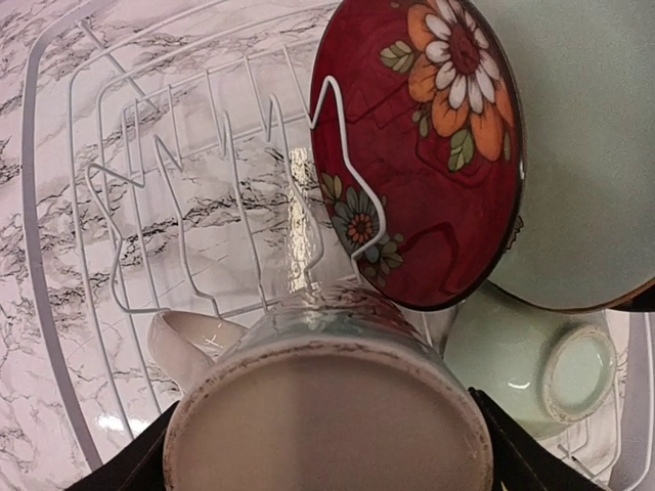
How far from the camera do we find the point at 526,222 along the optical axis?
15.6 centimetres

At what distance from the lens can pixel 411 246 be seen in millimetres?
154

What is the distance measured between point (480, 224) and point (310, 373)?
82 millimetres

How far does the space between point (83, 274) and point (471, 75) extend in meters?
0.292

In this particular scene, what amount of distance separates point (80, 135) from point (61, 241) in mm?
96

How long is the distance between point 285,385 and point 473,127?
0.106 meters

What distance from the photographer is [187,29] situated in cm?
26.2

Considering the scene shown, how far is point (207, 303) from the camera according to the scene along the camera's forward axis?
23.5cm

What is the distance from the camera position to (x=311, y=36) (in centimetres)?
25.3

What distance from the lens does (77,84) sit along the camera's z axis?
263 mm

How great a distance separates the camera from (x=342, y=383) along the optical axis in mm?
65

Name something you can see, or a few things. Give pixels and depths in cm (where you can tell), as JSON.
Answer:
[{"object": "cream printed mug", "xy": [328, 441], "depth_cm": 6.3}, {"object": "pale green plate", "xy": [582, 133]}, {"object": "red patterned plate", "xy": [409, 153], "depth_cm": 14.3}, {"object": "pale green bowl", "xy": [542, 364], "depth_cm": 14.3}]

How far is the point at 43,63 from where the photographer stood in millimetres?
272

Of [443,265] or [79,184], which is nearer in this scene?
[443,265]

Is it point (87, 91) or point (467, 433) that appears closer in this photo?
point (467, 433)

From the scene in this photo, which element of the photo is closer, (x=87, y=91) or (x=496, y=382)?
(x=496, y=382)

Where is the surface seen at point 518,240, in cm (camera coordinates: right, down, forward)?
(10.4, -0.1, 16.5)

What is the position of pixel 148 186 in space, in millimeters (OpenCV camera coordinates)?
(-130, -43, 246)
